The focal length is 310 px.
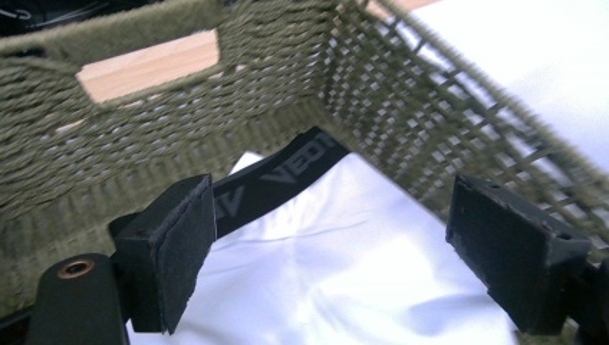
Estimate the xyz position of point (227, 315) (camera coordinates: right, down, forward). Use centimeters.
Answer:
(-4.5, 8.4, 18.2)

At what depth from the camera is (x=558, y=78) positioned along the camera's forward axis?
1.181 ft

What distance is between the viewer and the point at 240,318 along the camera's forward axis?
183mm

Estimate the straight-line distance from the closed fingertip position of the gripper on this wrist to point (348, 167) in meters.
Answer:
0.124

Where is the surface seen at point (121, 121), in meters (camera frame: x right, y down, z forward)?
(-0.118, -0.033, 0.200)

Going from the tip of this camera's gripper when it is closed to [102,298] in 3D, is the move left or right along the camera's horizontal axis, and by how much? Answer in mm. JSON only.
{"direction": "left", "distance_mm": 45}

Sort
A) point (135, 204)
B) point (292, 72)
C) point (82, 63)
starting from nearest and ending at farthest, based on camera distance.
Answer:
1. point (82, 63)
2. point (135, 204)
3. point (292, 72)

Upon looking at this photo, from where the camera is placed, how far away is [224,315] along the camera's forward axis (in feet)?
0.597

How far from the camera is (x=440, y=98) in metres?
0.182

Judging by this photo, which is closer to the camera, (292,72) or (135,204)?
(135,204)

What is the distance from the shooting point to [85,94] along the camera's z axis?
17.4 centimetres

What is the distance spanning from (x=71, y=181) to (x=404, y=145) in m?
0.234

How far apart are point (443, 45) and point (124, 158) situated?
0.728ft

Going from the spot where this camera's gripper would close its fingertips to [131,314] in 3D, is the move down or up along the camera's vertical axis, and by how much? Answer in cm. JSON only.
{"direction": "down", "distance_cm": 2.3}

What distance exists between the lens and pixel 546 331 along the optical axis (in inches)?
2.68

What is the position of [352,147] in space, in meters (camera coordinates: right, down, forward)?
(0.041, -0.022, 0.269)

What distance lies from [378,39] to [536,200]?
0.429ft

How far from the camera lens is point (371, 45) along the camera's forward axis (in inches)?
8.24

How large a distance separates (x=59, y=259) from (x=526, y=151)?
0.919 feet

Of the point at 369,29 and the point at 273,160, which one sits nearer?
the point at 369,29

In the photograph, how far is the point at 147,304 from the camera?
0.066 metres

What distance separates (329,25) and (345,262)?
0.563ft

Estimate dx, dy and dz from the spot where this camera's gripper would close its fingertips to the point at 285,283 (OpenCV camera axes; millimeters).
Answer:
(-22, 62, 82)

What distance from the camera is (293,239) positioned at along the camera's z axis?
21.0 cm

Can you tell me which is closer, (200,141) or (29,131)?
(29,131)

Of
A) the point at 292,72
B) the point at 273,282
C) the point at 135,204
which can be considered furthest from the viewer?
the point at 292,72
